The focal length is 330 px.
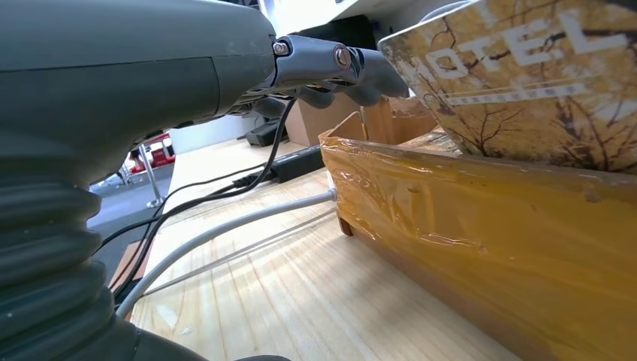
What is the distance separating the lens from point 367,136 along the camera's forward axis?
0.20 meters
